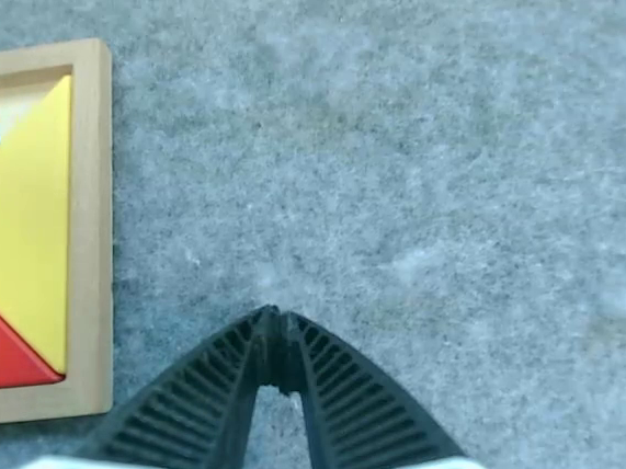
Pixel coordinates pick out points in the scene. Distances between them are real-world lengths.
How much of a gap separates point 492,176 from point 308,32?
0.078m

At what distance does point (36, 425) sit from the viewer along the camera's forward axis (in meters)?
0.146

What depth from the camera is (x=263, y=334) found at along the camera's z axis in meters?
0.113

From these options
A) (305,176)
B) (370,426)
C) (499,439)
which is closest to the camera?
(370,426)

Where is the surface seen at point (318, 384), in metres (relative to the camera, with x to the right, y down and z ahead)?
(0.001, 0.030, 0.099)

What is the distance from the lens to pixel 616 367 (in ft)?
0.443

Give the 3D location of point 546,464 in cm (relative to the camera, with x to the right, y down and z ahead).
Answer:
(6.1, 6.0, 13.1)

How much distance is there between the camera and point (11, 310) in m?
0.145

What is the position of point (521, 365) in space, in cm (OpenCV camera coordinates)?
(5.7, 3.6, 13.8)

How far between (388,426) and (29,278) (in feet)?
0.379

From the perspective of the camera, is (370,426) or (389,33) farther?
(389,33)

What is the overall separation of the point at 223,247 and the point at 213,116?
0.045 meters

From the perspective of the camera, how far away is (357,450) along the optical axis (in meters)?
0.083

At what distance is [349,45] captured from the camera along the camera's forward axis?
0.541 ft

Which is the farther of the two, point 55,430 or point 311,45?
point 311,45

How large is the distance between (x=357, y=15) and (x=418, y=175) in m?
0.060

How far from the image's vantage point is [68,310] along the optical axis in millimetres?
144

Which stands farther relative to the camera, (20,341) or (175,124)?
(175,124)

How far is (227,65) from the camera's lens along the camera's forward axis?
168 millimetres

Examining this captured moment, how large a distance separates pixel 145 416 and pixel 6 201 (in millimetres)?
102

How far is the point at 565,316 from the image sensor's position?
0.139 metres

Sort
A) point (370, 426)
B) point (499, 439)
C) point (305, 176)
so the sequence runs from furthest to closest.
1. point (305, 176)
2. point (499, 439)
3. point (370, 426)

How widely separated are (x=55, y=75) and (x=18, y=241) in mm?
58
